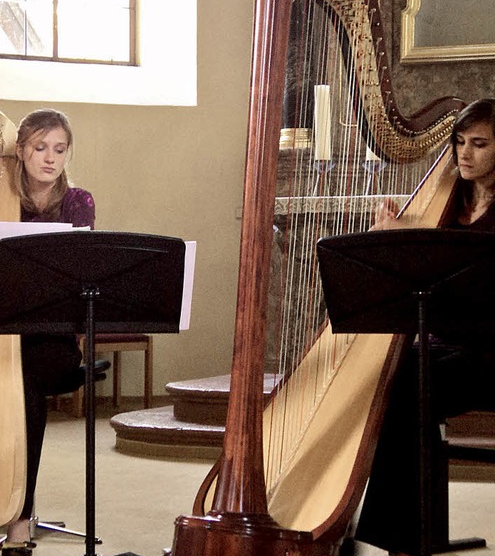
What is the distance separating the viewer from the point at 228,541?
4.90 meters

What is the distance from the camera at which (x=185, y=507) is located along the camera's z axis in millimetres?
7511

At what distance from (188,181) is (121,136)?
1.72ft

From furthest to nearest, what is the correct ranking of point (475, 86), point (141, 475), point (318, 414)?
point (475, 86)
point (141, 475)
point (318, 414)

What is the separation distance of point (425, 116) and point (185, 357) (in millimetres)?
7550

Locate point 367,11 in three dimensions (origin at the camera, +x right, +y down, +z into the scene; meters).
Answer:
(0.32, -0.71, 5.89)

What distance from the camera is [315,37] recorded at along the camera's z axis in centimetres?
583

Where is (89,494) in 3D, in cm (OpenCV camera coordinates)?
(-38, 52, 532)

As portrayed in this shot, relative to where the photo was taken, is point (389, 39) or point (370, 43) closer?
point (370, 43)

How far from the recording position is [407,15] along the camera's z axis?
12797mm

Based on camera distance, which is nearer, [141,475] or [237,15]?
[141,475]

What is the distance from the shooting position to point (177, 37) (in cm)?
1426

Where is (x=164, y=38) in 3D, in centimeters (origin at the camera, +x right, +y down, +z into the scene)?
(-54, -156, 1434)

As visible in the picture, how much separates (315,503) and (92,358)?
2.16ft

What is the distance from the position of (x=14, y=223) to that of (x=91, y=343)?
340 mm

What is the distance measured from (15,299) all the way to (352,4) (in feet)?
4.51

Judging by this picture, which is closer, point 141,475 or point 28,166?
point 28,166

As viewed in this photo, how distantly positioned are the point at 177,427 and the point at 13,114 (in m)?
4.20

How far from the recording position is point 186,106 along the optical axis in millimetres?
14024

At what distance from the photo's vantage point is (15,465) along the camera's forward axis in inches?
213

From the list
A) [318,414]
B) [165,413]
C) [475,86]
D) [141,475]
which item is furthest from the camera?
[475,86]

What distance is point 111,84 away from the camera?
1414 centimetres

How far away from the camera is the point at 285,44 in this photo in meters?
4.82
